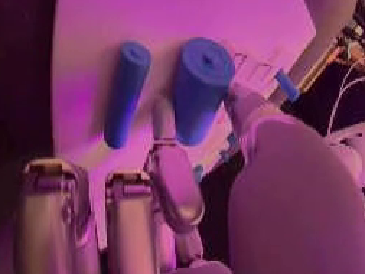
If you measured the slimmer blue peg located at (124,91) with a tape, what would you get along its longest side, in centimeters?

4.9 centimeters or so.

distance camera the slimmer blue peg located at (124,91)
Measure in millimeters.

It's about 82 millimeters away.

